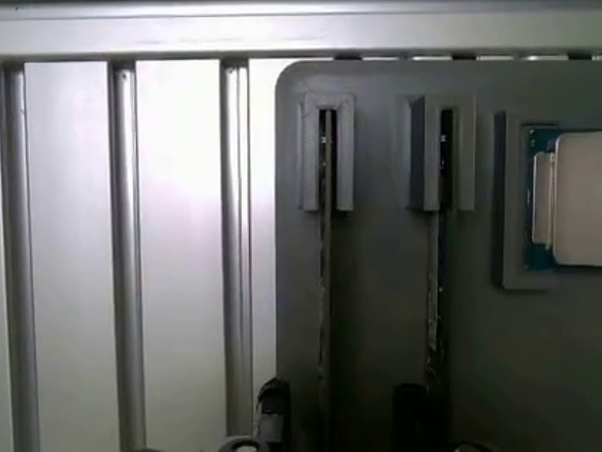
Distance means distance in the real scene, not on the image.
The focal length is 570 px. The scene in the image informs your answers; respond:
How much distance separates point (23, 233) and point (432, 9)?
16.5 cm

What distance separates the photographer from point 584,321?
0.191 m

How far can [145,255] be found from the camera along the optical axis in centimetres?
19.7

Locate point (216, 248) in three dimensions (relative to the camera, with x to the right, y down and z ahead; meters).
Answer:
(-0.030, 0.008, 0.197)

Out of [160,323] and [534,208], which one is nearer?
[534,208]

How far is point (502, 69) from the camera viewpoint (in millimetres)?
186

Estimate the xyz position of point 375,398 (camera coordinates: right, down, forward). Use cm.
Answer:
(2.5, 5.8, 19.1)

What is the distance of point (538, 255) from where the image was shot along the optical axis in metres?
0.180

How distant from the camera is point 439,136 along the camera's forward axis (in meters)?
0.168

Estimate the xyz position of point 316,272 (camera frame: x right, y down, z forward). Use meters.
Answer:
(0.005, 0.015, 0.188)

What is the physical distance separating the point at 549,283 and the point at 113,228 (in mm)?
148

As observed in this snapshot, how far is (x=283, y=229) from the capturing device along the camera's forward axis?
19.0cm

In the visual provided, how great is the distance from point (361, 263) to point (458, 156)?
4.8 cm

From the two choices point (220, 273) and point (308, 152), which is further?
point (220, 273)

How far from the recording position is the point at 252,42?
193 mm

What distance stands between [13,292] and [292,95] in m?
0.123

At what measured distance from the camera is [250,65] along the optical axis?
7.68 inches

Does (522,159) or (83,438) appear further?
(83,438)

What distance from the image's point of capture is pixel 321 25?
0.193 m

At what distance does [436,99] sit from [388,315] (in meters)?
0.072

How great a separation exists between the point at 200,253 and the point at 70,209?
0.160 ft
